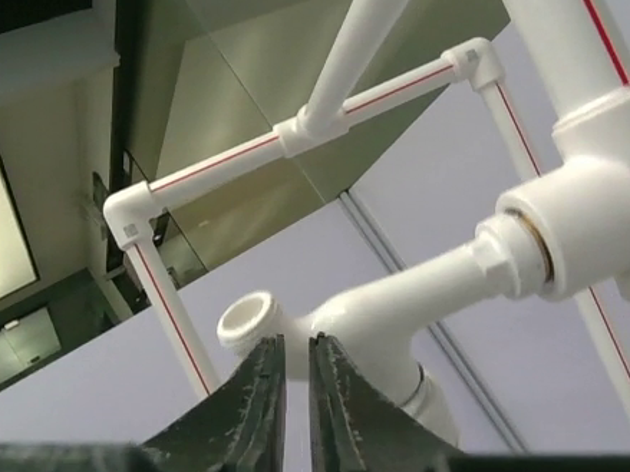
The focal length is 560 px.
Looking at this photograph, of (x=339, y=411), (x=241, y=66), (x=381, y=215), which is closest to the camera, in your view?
(x=339, y=411)

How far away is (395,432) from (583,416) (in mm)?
997

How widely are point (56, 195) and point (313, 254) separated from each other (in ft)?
9.94

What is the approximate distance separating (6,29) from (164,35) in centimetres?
97.4

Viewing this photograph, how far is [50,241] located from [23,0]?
5.644ft

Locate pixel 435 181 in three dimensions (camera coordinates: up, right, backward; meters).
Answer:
(0.098, 0.220, -1.036)

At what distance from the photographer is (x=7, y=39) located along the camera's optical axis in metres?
2.73

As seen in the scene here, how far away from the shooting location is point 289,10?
1.64m

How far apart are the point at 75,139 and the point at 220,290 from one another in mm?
2798

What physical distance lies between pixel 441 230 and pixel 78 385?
0.72 m

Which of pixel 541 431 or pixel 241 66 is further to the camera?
pixel 241 66

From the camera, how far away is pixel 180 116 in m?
2.57

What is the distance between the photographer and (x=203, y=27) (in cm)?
207.6

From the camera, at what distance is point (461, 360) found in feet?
3.73

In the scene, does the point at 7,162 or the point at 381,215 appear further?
the point at 7,162

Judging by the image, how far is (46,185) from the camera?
3.57 metres

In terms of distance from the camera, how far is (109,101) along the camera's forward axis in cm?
299.0

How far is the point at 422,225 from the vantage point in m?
1.10

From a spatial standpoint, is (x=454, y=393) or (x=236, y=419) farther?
(x=454, y=393)

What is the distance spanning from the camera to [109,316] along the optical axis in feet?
13.38

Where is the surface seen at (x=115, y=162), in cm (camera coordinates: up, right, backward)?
(43.7, -120.1, -338.1)

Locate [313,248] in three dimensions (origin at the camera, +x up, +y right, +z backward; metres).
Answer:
(-0.030, -0.003, -1.238)

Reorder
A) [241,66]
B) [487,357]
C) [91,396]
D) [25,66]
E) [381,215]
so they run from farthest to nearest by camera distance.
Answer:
1. [25,66]
2. [241,66]
3. [381,215]
4. [487,357]
5. [91,396]
